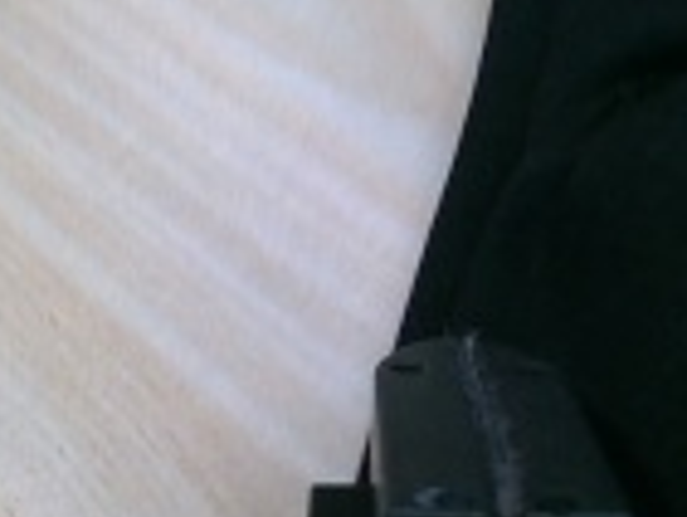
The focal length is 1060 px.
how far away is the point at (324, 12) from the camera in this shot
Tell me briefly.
Roughly 150 mm.

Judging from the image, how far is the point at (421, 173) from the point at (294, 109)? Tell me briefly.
The distance is about 19 mm.

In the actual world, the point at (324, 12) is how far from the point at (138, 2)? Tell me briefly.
Estimated: 26 mm.

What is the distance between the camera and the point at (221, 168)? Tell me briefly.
Its depth is about 138 mm.

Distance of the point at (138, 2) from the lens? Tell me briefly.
Roughly 150 mm.

